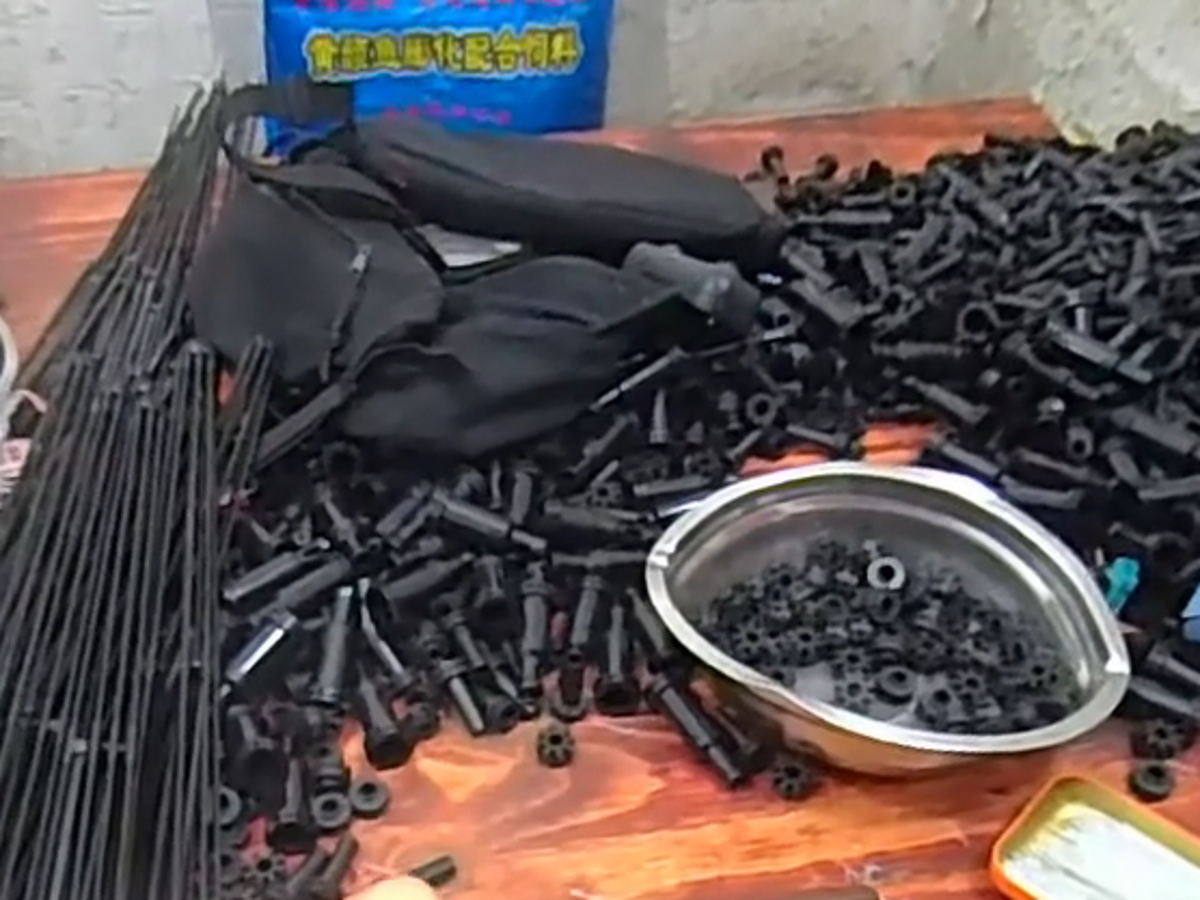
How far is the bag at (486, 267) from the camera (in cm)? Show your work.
Edge pixels: (196, 256), (750, 325)
Real size ≈ 35.8 cm
Size in pixels = sqrt((750 - 196)^2 + (325 - 256)^2) = 558 px
Focal length ≈ 1250 px
Depth = focal length * real size / size in pixels = 1250 * 35.8 / 558 = 80.2 cm
